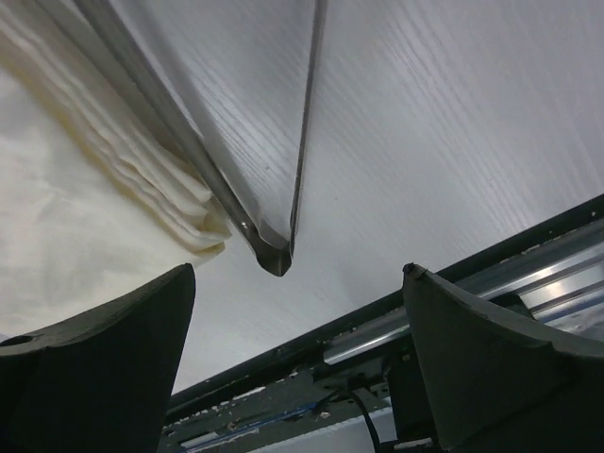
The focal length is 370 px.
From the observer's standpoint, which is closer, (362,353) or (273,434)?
(362,353)

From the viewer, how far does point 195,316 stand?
0.987ft

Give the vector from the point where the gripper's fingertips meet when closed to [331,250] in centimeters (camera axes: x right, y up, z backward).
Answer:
(2.2, 0.1, -10.1)

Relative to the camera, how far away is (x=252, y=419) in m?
0.426

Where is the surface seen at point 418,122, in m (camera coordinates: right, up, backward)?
(0.060, 0.055, -0.191)

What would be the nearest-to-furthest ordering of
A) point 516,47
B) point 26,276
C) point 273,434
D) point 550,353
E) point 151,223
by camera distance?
point 550,353
point 516,47
point 151,223
point 26,276
point 273,434

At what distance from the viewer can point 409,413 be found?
27.6 cm

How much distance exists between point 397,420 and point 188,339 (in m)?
0.186

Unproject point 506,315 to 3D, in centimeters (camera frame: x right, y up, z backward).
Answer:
(5.1, -2.2, -9.1)

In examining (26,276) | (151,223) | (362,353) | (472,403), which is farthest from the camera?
(362,353)

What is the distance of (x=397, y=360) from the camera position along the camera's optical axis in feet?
1.014

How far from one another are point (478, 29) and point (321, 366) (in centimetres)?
29.3

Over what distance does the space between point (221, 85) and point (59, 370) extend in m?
0.149

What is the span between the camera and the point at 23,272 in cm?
24.6

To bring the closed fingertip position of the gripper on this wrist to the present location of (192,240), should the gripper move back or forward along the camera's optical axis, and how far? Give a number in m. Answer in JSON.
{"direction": "forward", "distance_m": 0.057}

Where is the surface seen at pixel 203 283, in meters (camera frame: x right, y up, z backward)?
(-0.073, -0.042, -0.274)

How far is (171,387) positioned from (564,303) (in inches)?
11.40

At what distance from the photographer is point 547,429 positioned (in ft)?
0.213

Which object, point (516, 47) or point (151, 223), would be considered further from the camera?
point (151, 223)

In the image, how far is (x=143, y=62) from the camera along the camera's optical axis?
171 mm

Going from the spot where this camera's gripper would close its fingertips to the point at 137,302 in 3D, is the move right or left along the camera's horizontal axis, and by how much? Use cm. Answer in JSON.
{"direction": "left", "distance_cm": 4.3}

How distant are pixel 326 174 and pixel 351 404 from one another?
28.1 centimetres

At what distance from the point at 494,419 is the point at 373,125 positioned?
0.148m

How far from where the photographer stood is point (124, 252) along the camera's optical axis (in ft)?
0.729

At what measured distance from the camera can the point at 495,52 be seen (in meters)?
0.168

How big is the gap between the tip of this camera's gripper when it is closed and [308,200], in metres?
0.082

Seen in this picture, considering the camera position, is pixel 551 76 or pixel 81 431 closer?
pixel 81 431
